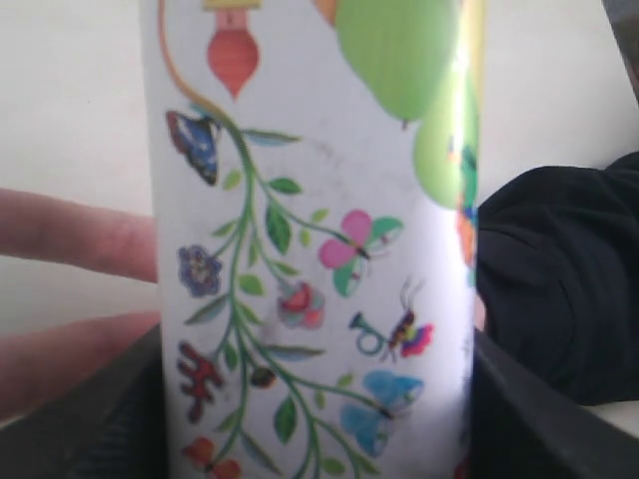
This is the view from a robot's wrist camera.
Q1. How much distance separates the camera from the surface at (x=407, y=260)? Report lengths in m.
A1. 0.077

Q2. Not the pixel distance, the real one: how far is the surface at (x=360, y=312) from the surface at (x=407, y=260)? Report lengths in m.
A2. 0.011

Q3. Which is nearest the camera out of the surface at (x=360, y=312) and the surface at (x=503, y=87)?
A3. surface at (x=360, y=312)

Q4. What's the spatial distance between the surface at (x=193, y=299) and the surface at (x=209, y=291)? Report lengths in m.
A4. 0.003

Q5. Please tell me the depth of the surface at (x=193, y=299) as seen from the camera. Report lengths in m.
A5. 0.081

Q6. Give me the range from the camera to the surface at (x=299, y=290). Report lengths in m.
A6. 0.077

